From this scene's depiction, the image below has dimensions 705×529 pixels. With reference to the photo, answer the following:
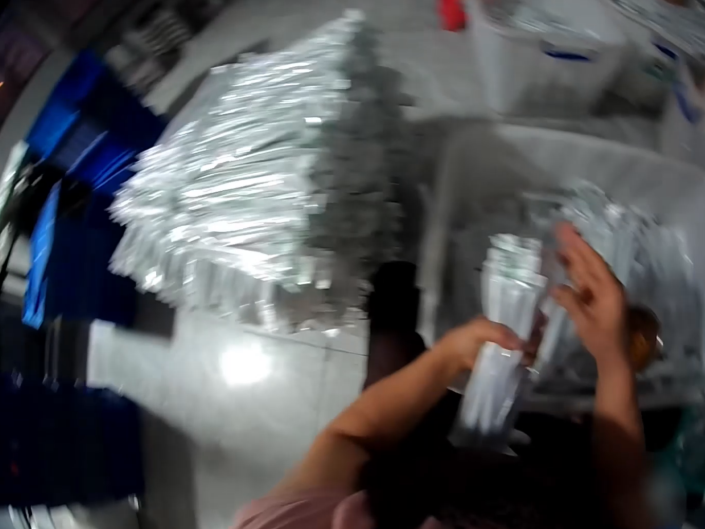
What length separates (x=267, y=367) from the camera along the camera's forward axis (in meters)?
0.986

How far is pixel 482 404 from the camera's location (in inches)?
12.24

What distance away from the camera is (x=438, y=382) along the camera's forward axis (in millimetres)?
328

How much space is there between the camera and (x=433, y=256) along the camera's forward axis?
0.509m

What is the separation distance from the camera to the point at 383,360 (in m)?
0.459

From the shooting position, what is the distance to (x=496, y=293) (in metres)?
0.288

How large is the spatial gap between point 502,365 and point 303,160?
12.70 inches

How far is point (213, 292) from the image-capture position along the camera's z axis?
44.0 centimetres

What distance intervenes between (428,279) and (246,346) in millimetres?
786

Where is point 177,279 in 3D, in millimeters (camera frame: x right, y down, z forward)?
(-321, 23, 512)

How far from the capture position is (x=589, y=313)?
228 millimetres

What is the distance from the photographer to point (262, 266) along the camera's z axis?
1.204 feet

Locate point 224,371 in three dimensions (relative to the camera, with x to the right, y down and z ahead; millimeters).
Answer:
(-476, 375, 1036)

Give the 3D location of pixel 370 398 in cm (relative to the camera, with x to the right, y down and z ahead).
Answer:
(1.7, 14.7, 32.8)

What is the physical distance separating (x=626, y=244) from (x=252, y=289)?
70.2 centimetres
